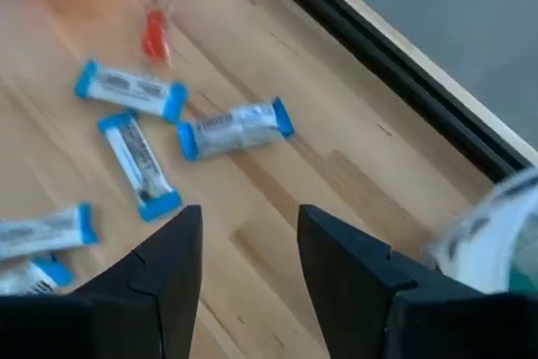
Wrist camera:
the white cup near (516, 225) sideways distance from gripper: 12.6 cm to the right
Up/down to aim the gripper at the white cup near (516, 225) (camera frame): down
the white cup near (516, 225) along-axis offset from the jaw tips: 5.0 cm
